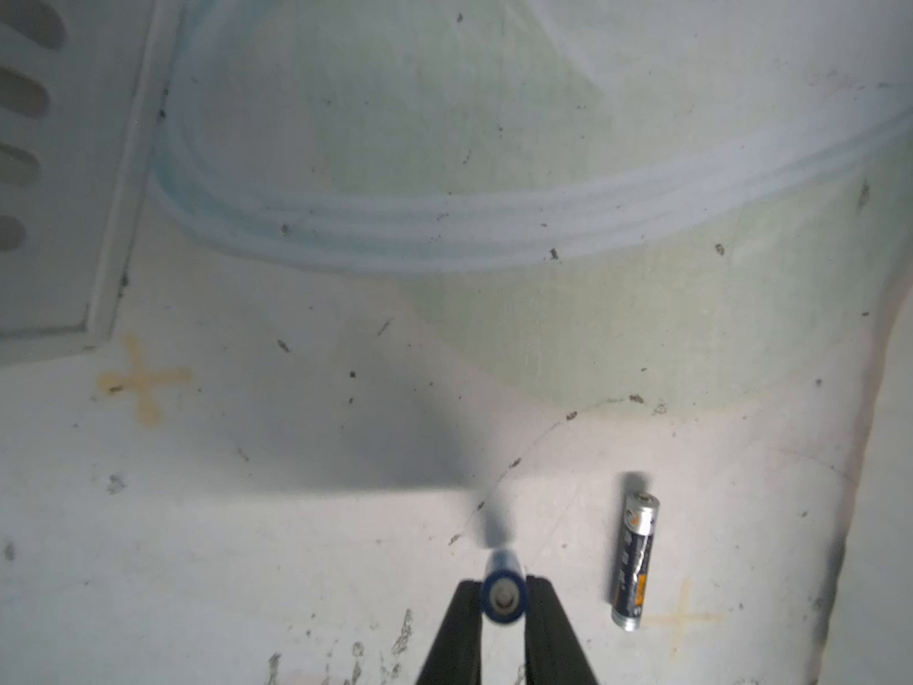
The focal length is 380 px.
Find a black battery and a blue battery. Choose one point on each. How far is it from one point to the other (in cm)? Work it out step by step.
Black battery: at (635, 563), depth ≈ 12.2 cm
Blue battery: at (504, 602), depth ≈ 8.5 cm
Difference across the image ≈ 4.3 cm
Depth difference = 12.2 − 8.5 = 3.7 cm
Distance = √(difference across the image² + depth difference²) = √(4.3² + 3.7²) = 5.7 cm
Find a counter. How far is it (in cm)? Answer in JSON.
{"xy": [264, 535], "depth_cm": 11.7}
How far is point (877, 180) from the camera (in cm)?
11.4
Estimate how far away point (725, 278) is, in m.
0.116
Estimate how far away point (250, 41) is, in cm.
9.2
